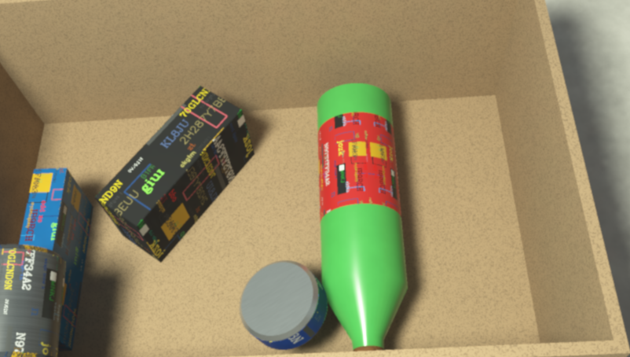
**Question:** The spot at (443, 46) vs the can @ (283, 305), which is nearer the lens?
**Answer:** The can @ (283, 305).

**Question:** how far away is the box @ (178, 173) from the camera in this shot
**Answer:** 76.3 cm.

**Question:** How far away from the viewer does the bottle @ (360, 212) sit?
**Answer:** 73.2 cm.

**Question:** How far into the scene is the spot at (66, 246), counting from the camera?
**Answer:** 77.1 cm.

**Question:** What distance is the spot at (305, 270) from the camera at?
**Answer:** 71.0 cm.

